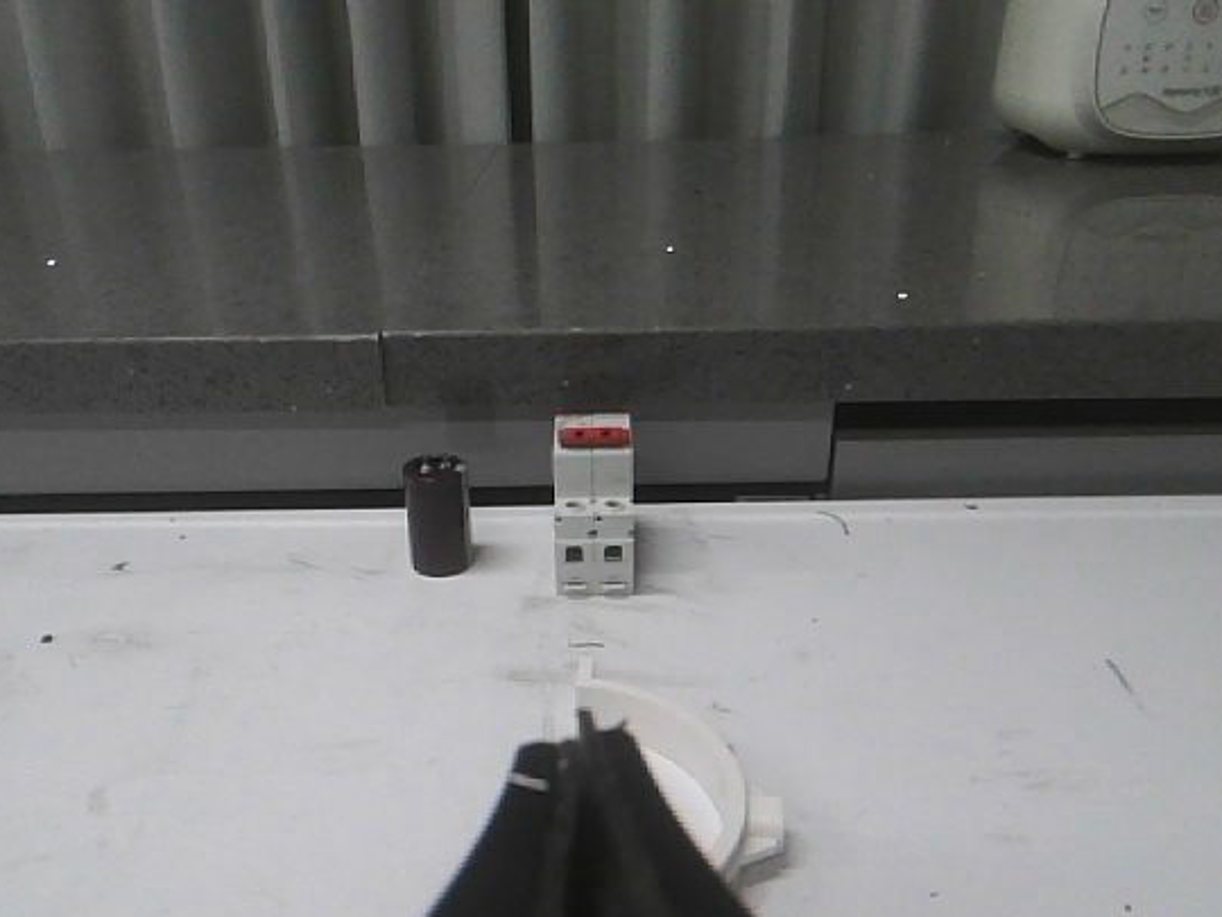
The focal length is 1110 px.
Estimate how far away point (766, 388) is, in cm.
55.0
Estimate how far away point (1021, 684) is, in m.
0.436
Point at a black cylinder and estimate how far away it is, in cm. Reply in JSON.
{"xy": [435, 481], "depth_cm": 50.2}
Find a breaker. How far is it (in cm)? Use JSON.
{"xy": [591, 442], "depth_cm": 48.7}
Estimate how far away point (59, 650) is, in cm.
47.8
